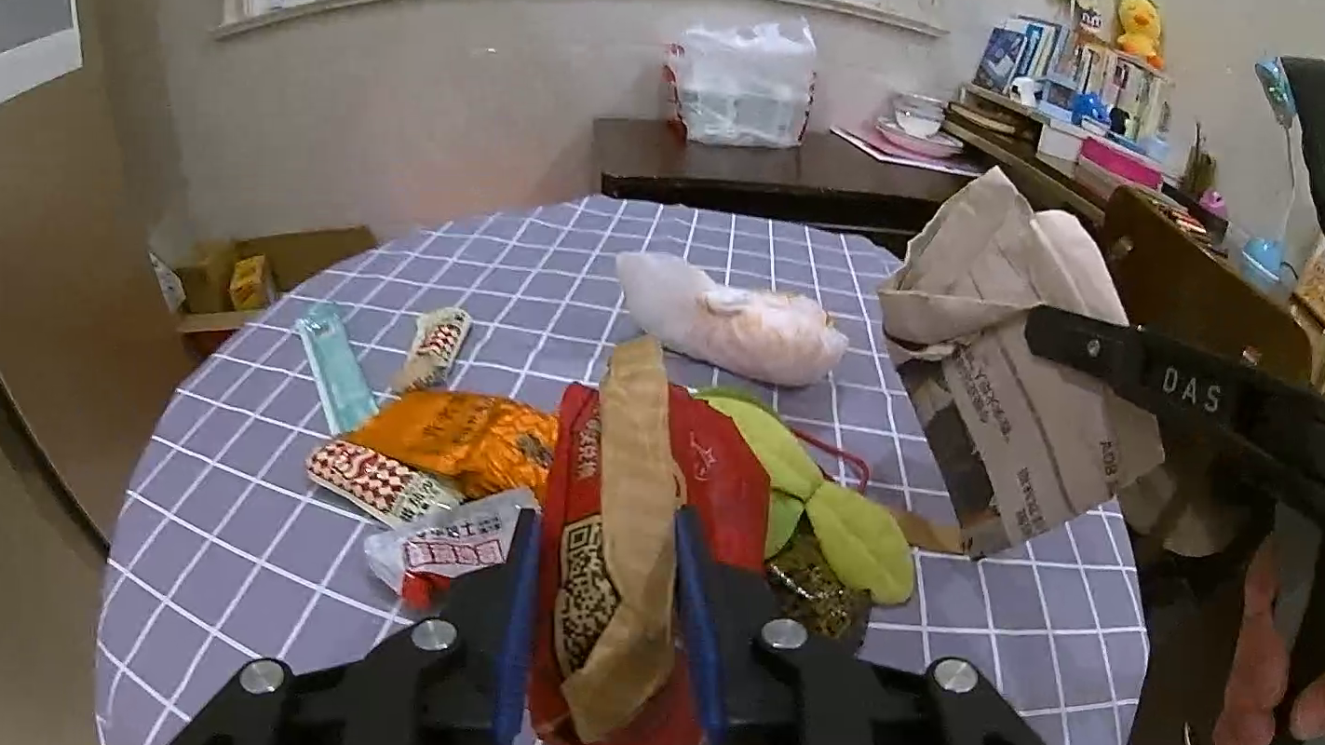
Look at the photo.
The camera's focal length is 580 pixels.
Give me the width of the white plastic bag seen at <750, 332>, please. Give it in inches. 1.6
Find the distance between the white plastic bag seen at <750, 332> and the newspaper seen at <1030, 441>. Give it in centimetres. 14.5
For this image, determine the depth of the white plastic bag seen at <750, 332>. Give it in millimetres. 277
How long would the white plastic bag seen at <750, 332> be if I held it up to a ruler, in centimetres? 12.2
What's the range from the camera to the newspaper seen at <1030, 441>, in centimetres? 17.2
